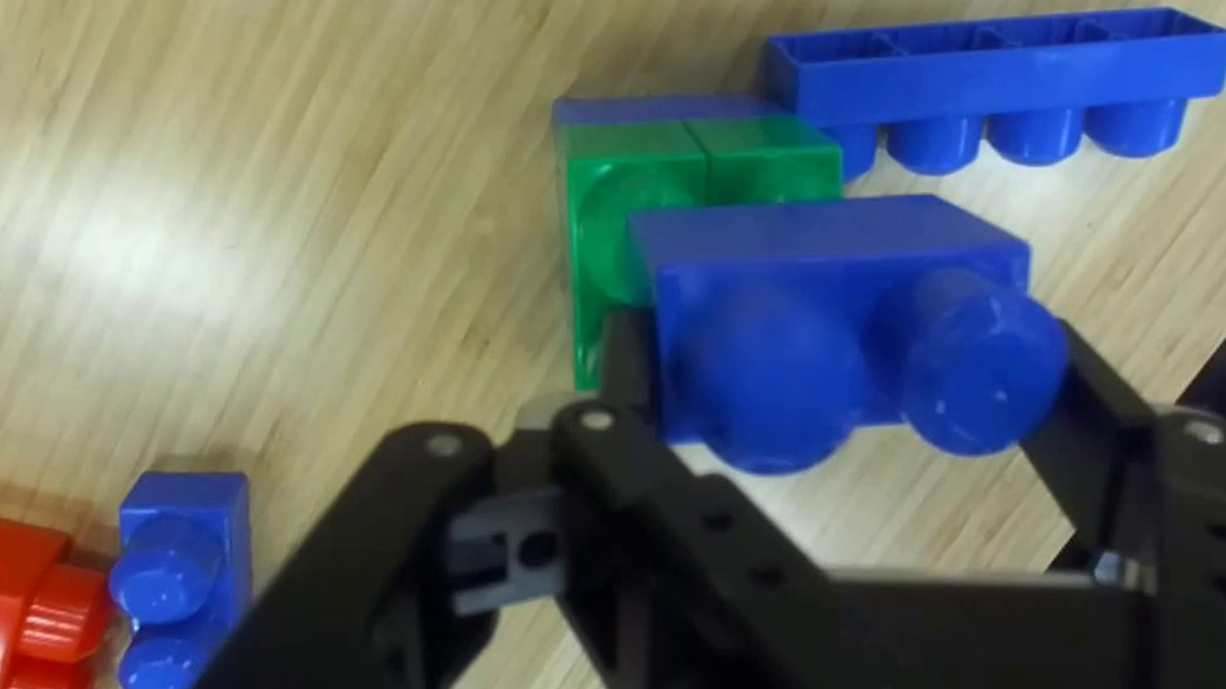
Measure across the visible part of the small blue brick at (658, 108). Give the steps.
Actual size ≈ 6.0 cm
Opposite edges: (554, 112), (778, 105)
Size in the image = √((778 − 554)² + (112 − 105)²) = 224 px
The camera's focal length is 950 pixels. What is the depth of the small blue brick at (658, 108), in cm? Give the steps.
Distance from the camera = focal length × actual size / size in the image = 950 × 6.0 / 224 = 25.4 cm
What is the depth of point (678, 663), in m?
0.09
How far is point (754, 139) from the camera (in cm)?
21.8
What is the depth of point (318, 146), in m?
0.27
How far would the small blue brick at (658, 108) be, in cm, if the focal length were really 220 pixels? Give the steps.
Distance from the camera = focal length × actual size / size in the image = 220 × 6.0 / 224 = 5.9 cm
